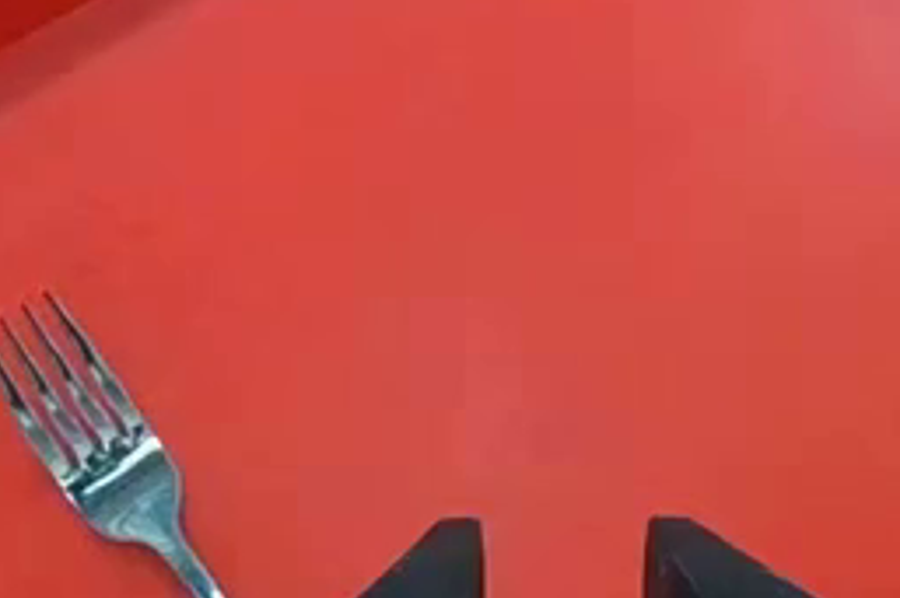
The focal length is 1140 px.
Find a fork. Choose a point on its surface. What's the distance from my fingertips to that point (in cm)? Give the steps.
Where the fingertips would meet: pixel (578, 575), depth ≈ 11.0 cm
Fork: pixel (124, 466), depth ≈ 28.4 cm
Forward = object depth − fingertip depth = 28.4 − 11.0 = 17.4 cm
Right of the fingertips ≈ -9.7 cm
Down from the fingertips ≈ 0.4 cm
Distance = √(forward² + right² + down²) = √(17.4² + (-9.7)² + 0.4²) = 19.9 cm
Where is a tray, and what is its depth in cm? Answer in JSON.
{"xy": [817, 159], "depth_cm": 38.2}
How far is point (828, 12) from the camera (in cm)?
39.5
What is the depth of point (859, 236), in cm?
38.3
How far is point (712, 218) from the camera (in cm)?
36.3
